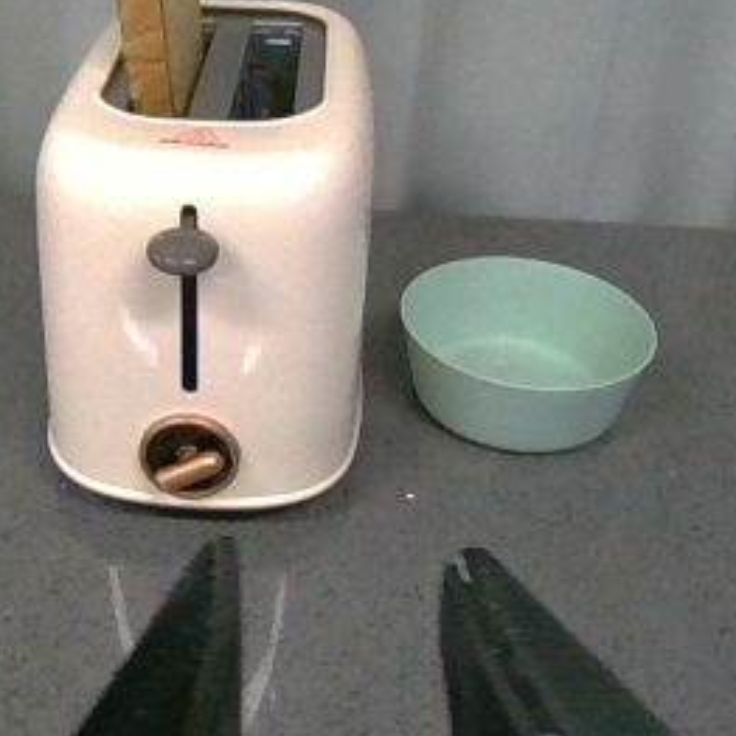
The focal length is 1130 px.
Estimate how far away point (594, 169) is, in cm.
72.5
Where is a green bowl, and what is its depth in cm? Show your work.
Pixel: (529, 352)
Edges: (411, 353), (653, 353)
Span in pixels = 653 − 411 = 242 px
Physical span ≈ 11.3 cm
Depth = focal length × physical span / span in pixels = 1130 × 11.3 / 242 = 52.8 cm
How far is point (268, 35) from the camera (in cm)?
54.8
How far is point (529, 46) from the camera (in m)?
0.68
